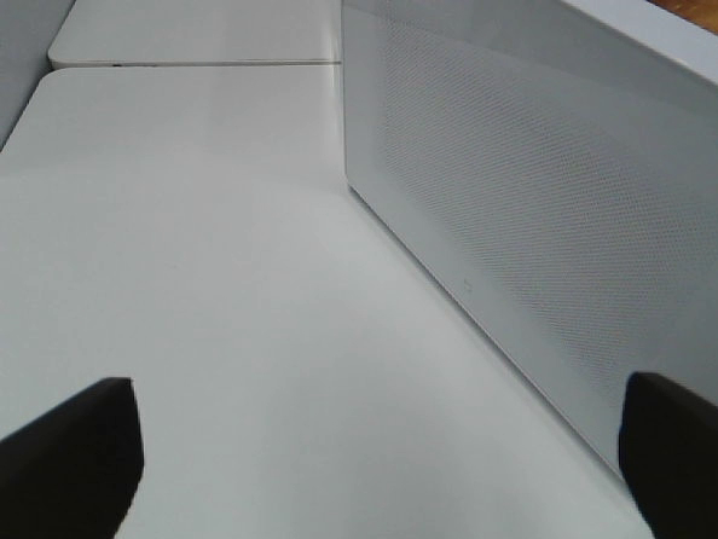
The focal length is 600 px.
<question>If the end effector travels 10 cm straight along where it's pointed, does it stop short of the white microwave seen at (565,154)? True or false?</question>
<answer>True.</answer>
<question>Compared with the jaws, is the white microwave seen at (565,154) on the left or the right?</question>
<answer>right</answer>
